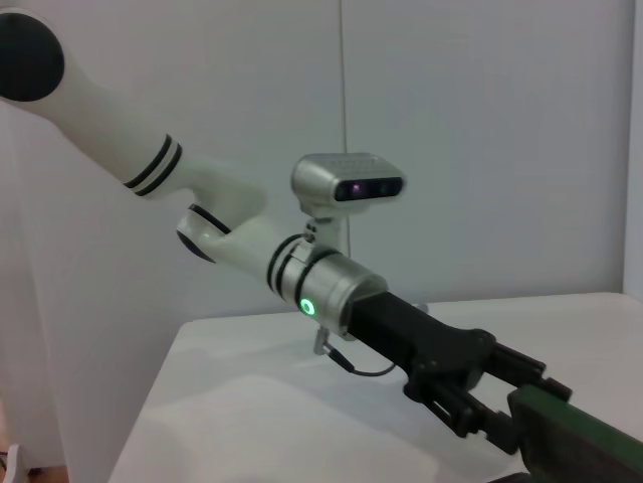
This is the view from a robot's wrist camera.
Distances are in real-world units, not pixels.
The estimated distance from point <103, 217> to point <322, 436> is 39.3 centimetres.
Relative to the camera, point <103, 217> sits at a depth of 72.3 centimetres.
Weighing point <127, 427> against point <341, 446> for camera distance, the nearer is point <341, 446>.
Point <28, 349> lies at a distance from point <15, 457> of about 33.9 centimetres.
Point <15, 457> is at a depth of 155.1 centimetres.
